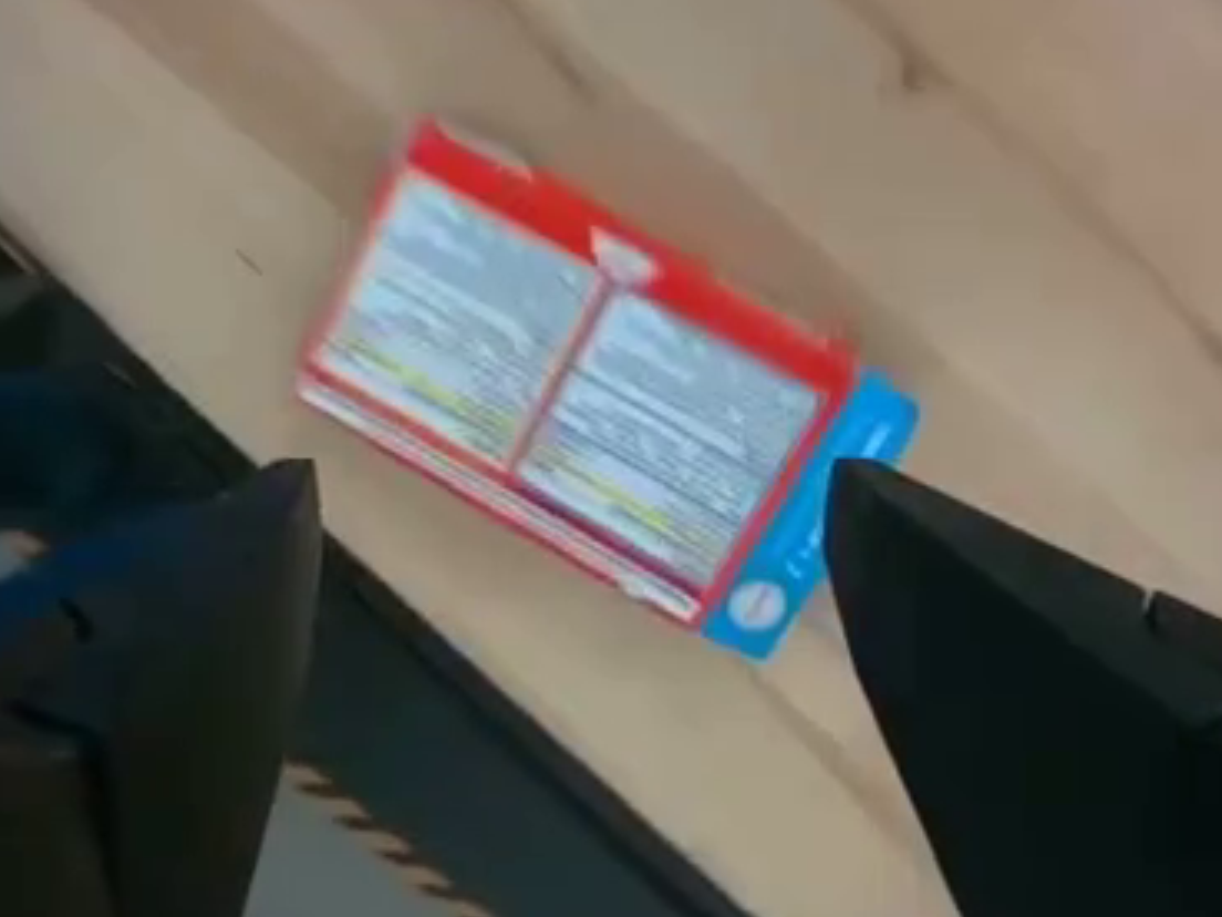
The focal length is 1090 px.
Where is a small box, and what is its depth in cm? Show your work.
Location: (542, 357)
Opposite edges: (522, 530), (679, 256)
Size in pixels = √((679 − 522)² + (530 − 256)²) = 316 px
Physical size ≈ 7.5 cm
Distance from the camera = focal length × physical size ÷ size in pixels = 1090 × 7.5 ÷ 316 = 25.9 cm
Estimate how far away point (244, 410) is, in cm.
29.3
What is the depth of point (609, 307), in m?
0.245
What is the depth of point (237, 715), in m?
0.077
